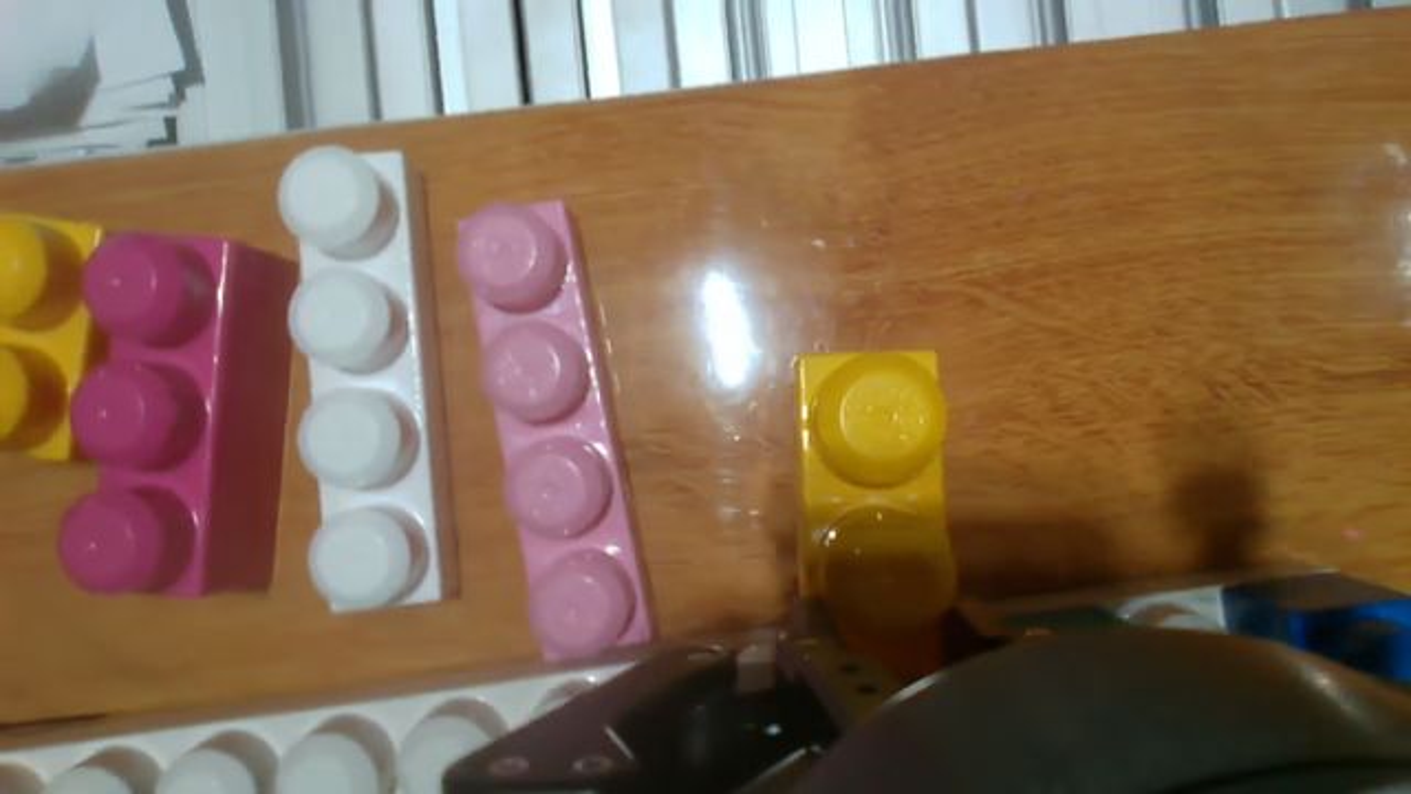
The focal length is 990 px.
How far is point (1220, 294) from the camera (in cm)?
29.1
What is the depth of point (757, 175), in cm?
29.6
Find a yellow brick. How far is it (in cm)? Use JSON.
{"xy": [47, 245], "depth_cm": 25.2}
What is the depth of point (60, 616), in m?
0.301
